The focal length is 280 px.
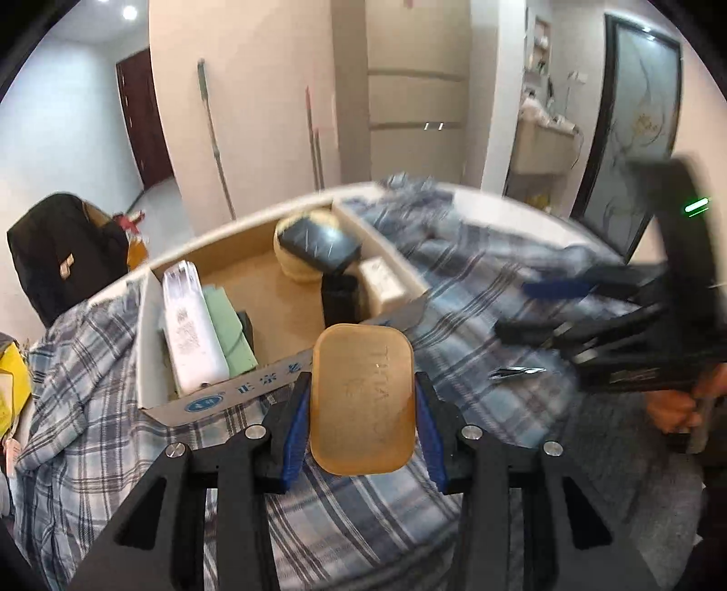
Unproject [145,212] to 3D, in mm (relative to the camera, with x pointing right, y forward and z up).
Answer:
(-2501, 2335, 1081)

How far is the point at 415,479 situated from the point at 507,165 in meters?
1.898

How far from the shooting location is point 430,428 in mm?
80

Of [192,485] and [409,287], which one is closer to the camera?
[192,485]

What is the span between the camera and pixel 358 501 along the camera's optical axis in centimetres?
14.6

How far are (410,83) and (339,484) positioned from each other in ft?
4.247

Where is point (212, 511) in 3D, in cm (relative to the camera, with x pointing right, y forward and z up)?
(-9.7, 12.4, -13.1)

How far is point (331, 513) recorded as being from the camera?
0.139 meters

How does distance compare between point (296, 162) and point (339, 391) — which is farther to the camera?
point (296, 162)

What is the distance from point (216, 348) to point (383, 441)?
0.144 metres

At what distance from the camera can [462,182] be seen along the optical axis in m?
1.616

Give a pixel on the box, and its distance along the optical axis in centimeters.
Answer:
(218, 396), 17.0 centimeters

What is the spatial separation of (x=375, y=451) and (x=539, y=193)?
2.761m

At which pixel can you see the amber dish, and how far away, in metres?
(364, 400), 0.102 metres

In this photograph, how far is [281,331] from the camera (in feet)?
0.795

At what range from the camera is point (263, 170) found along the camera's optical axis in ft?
4.413

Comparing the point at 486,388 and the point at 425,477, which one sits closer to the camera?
the point at 425,477

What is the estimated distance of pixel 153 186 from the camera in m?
2.968

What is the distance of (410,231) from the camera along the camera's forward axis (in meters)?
0.319
